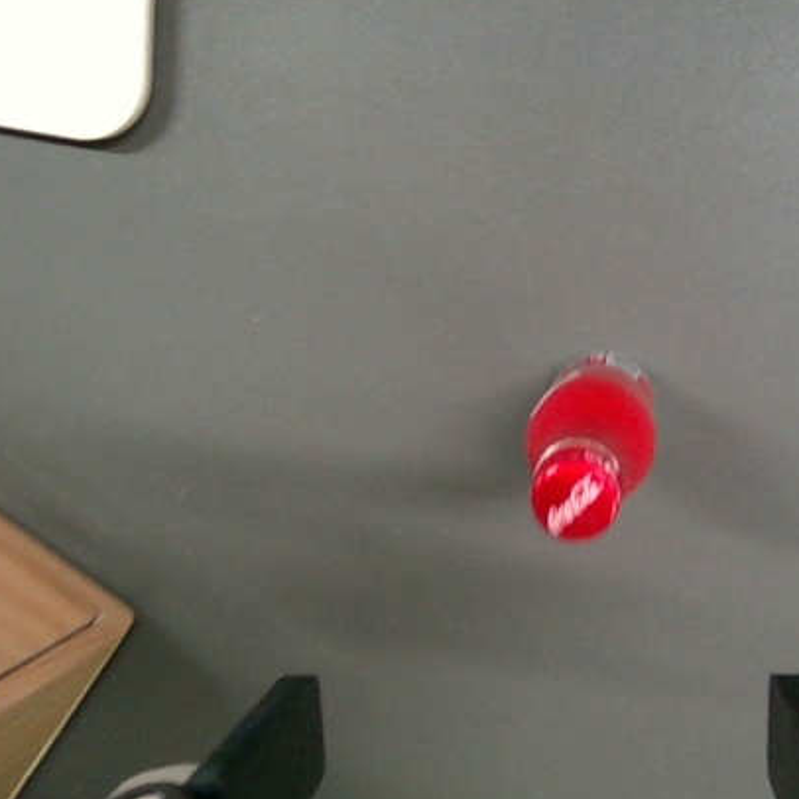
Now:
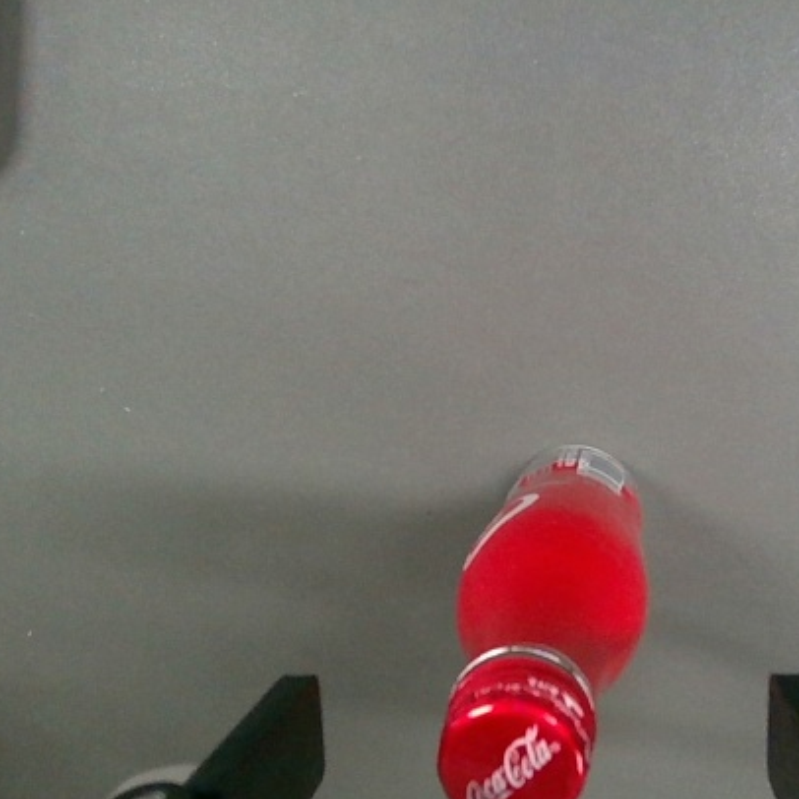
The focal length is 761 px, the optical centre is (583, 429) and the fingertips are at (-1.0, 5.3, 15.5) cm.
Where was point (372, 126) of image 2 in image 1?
[448, 98]
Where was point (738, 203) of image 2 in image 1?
[731, 162]
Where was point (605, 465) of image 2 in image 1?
[626, 362]
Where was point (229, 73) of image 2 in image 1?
[337, 56]
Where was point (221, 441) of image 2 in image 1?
[329, 345]
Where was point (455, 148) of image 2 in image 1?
[513, 117]
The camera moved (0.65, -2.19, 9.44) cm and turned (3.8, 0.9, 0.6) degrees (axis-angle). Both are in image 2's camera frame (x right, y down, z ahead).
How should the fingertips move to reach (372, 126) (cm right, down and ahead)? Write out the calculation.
Same point in image 1: (448, 98)
Lens distortion: small
Without the rotation = (448, 98) rotated by (-3.8, -0.9, -0.6) degrees = (436, 157)
Shift in x = 436 - 372 = 64 px
Pixels from centre = 436 - 583 = -147 px
Depth = (focal length · move right - pixels from centre · move ahead) / shift = (761 · 0.65 - (-147) · 9.44) / 64 = (494.65 - (-1387.68)) / 64 = 1882.33 / 64 = 29.4 cm
Right of the camera = (x - centre x) · depth / focal length = (372 - 583) · 29.4 / 761 = -8.2 cm
Down from the camera = (y - centre y) · depth / focal length = (126 - 429) · 29.4 / 761 = -11.7 cm
From the fingertips = (right, down, depth) - fingertips = (-8.2, -11.7, 29.4) - (-1.0, 5.3, 15.5) = (-7.2, -17.0, 13.9) cm
Between the fingers? no
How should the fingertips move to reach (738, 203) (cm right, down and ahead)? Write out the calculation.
Same point in image 1: (731, 162)
Lens distortion: small
Without the rotation = (731, 162) rotated by (-3.8, -0.9, -0.6) degrees = (713, 217)
Shift in x = 713 - 738 = -25 px
Pixels from centre = 713 - 583 = 130 px
Depth = (focal length · move right - pixels from centre · move ahead) / shift = (761 · 0.65 - 130 · 9.44) / (-25) = (494.65 - 1227.2) / (-25) = -732.55 / (-25) = 29.3 cm
Right of the camera = (x - centre x) · depth / focal length = (738 - 583) · 29.3 / 761 = 6.0 cm
Down from the camera = (y - centre y) · depth / focal length = (203 - 429) · 29.3 / 761 = -8.7 cm
From the fingertips = (right, down, depth) - fingertips = (6.0, -8.7, 29.3) - (-1.0, 5.3, 15.5) = (7.0, -14.0, 13.8) cm
Between the fingers? no
